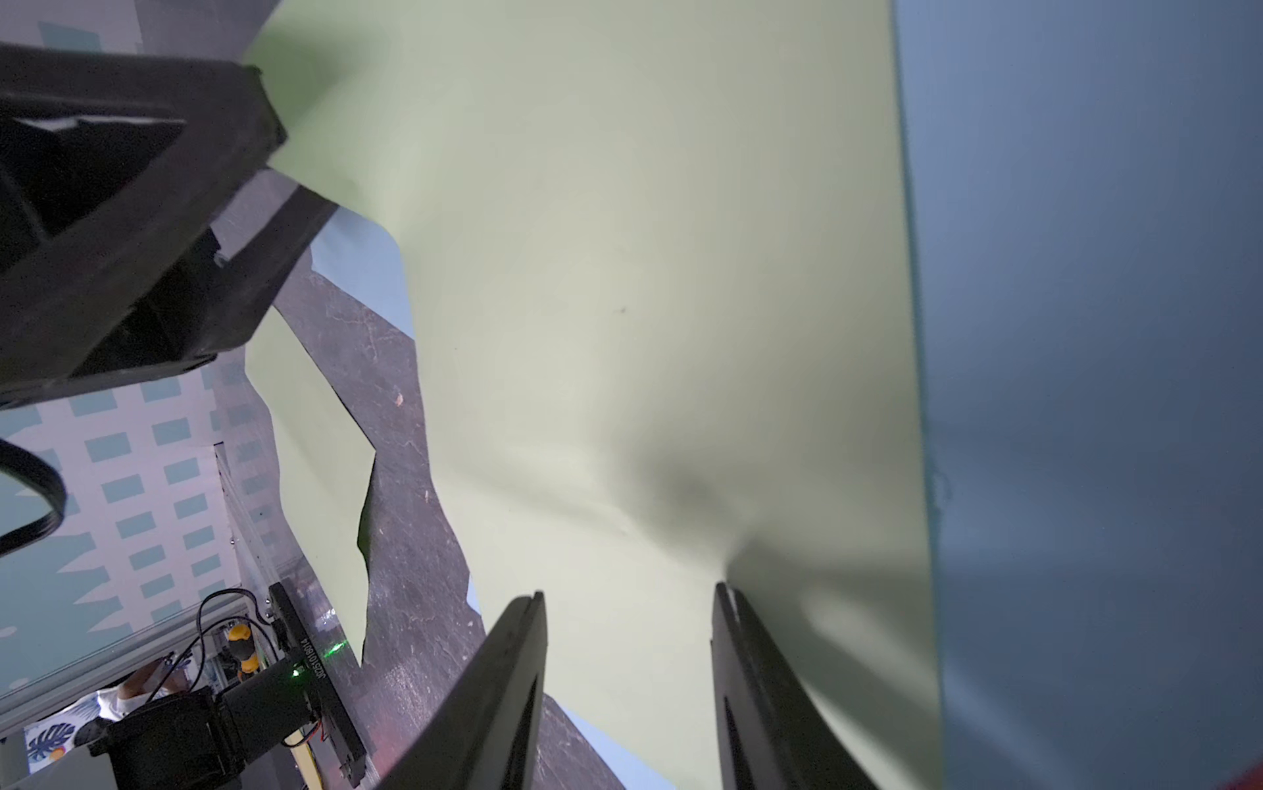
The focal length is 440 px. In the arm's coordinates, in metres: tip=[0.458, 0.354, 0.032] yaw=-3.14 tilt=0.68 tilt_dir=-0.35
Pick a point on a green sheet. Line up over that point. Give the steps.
Green sheet: at (629, 176)
Where the gripper would land: (665, 590)
Error right in the picture ≈ -0.006 m
Error up in the picture ≈ 0.087 m
Picture right, in the arm's axes = (cos(yaw), sin(yaw)) = (cos(-3.14), sin(-3.14)) = (-1.000, -0.002)
Picture up, in the arm's axes = (-sin(yaw), cos(yaw)) = (0.002, -1.000)
Move = error right * picture right + error up * picture up = -0.006 * (-1.000, -0.002) + 0.087 * (0.002, -1.000) = (0.006, -0.087) m
New position = tip + move = (0.458, 0.354) + (0.006, -0.087) = (0.464, 0.267) m
Length of the move = sqrt(0.006^2 + (-0.087)^2) = 0.087 m
Lined up before the move (within 0.02 m)? 0.087 >= 0.02, so no
